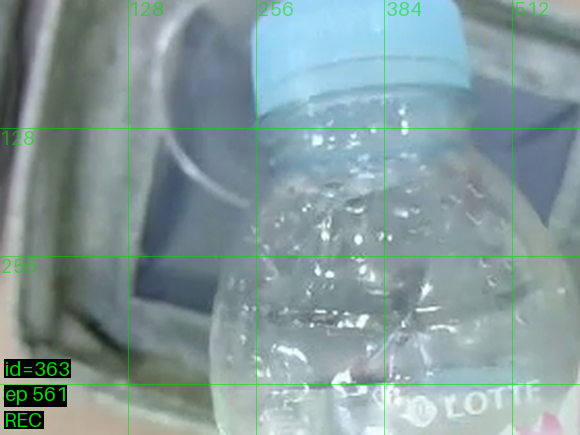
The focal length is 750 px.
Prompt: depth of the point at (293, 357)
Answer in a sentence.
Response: The depth is 10.2 centimeters.

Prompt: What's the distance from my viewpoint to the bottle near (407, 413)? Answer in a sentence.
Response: I'd say 9.4 centimeters.

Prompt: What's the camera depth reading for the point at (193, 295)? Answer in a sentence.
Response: That's 41.3 centimeters.

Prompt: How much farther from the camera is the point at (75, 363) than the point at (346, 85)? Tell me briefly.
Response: by 26.2 centimeters

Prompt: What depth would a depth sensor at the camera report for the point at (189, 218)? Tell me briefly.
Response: 40.9 centimeters.

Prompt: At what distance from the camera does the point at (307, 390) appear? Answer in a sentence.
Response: The point at (307, 390) sits about 9.9 centimeters away.

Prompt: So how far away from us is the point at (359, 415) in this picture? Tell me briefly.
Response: Maybe 9.5 centimeters.

